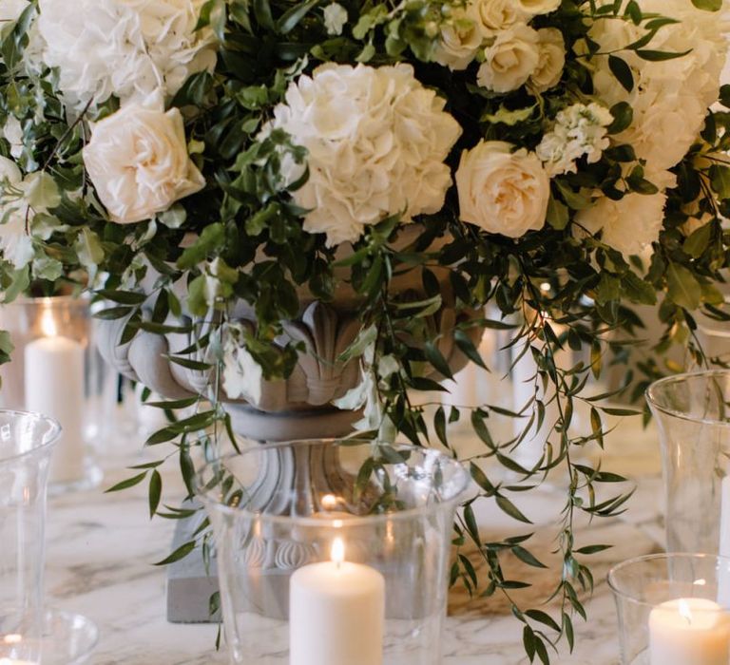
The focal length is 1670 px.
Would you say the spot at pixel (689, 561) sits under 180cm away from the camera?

yes

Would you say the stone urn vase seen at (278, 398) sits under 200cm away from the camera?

yes

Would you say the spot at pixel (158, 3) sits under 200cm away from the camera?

yes

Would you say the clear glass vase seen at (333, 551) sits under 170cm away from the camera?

yes

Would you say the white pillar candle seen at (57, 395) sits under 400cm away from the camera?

yes

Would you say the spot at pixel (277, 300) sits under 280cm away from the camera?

yes

